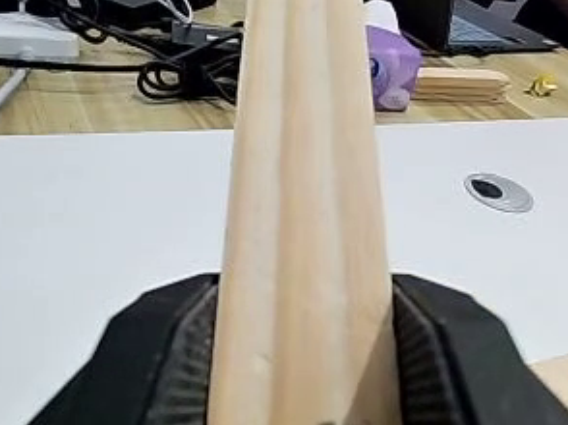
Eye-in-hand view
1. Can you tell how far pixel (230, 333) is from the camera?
3.6 in
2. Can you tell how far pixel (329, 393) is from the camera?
3.3 in
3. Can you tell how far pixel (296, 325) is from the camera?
3.6 in
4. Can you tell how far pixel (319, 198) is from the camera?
4.3 in
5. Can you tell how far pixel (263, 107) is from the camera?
4.9 in
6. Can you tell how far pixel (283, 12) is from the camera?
5.7 in
